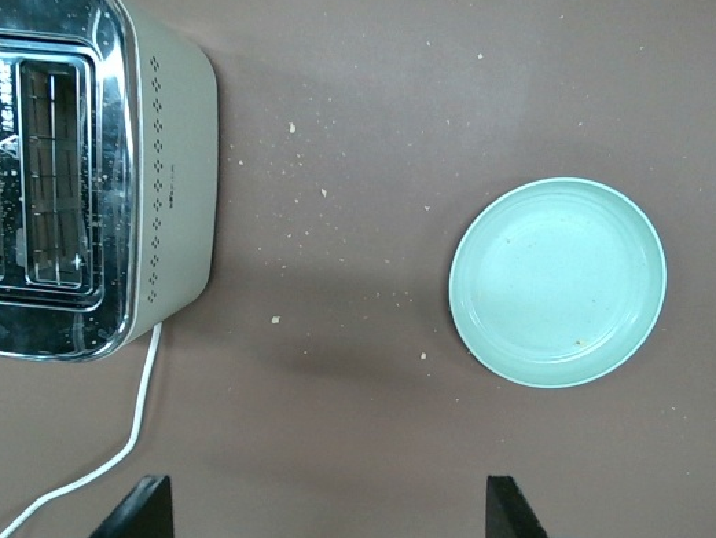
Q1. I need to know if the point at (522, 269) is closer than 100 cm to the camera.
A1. Yes

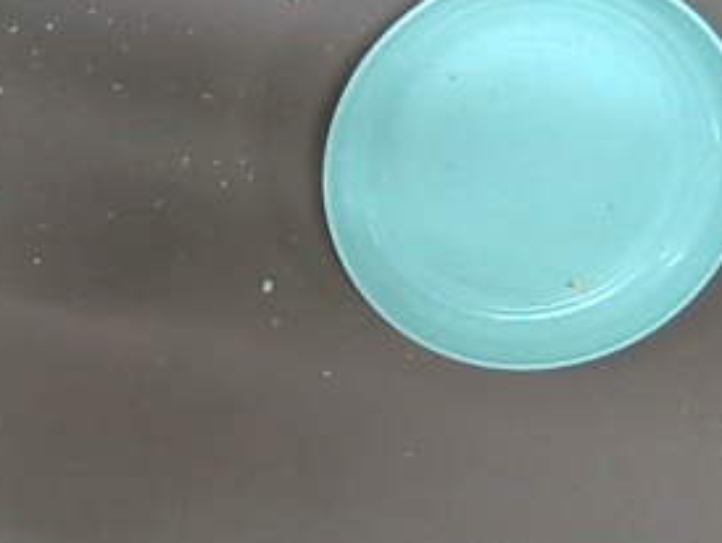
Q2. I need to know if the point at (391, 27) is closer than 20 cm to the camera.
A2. No

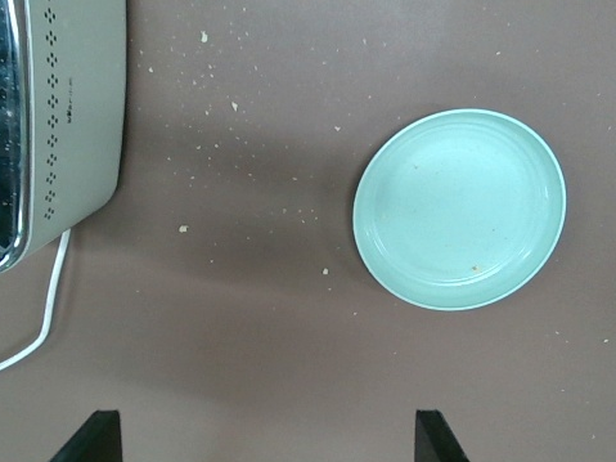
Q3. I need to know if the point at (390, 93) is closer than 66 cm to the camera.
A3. Yes

